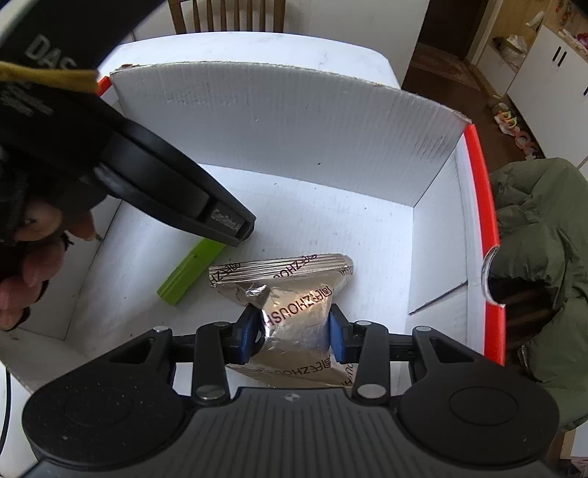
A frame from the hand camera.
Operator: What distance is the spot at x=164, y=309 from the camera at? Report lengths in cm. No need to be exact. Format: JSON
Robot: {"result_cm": 19}
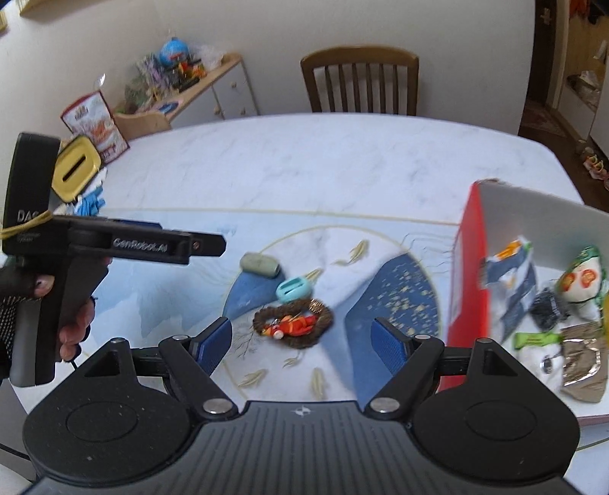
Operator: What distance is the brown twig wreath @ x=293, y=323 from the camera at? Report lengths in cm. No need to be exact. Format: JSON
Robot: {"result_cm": 28}
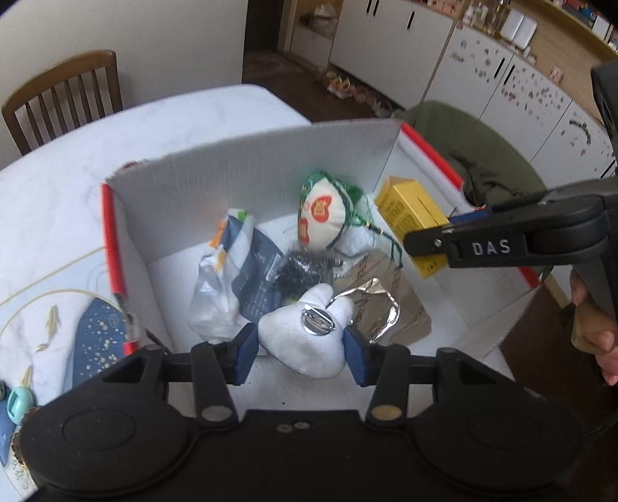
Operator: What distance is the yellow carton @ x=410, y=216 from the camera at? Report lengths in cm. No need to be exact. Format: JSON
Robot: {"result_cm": 20}
